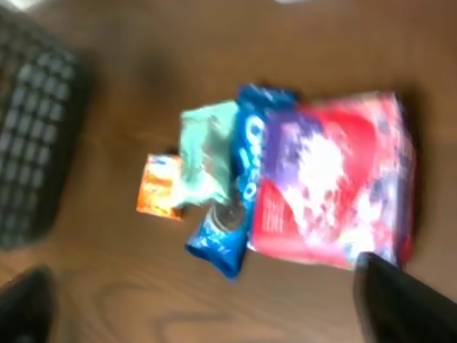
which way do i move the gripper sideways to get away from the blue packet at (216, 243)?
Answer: left
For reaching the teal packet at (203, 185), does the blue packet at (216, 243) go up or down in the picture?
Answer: up
